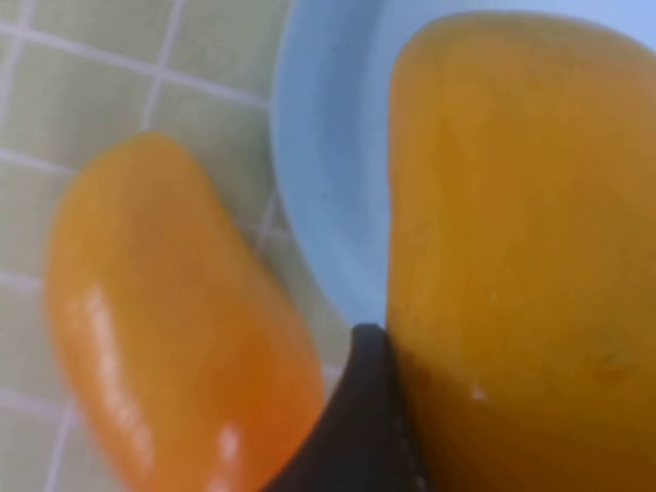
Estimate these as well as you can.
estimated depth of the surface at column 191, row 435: 17.2cm.
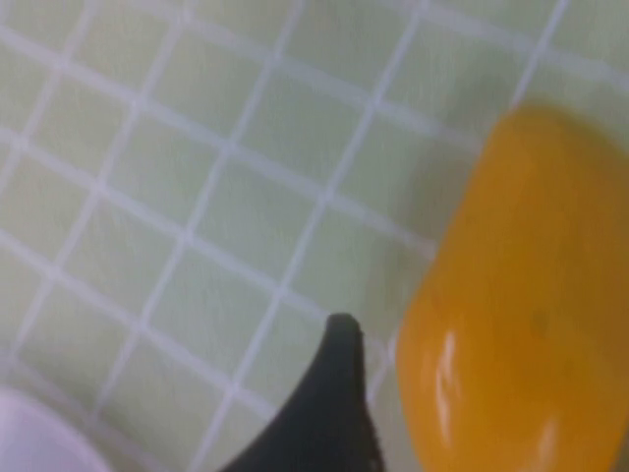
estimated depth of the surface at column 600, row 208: 16.7cm.
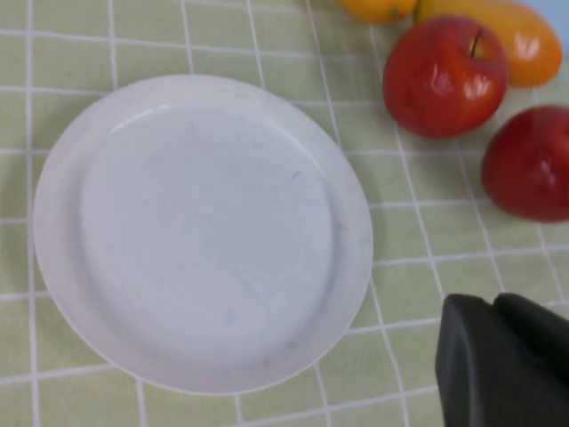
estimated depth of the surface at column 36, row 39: 32.6cm.
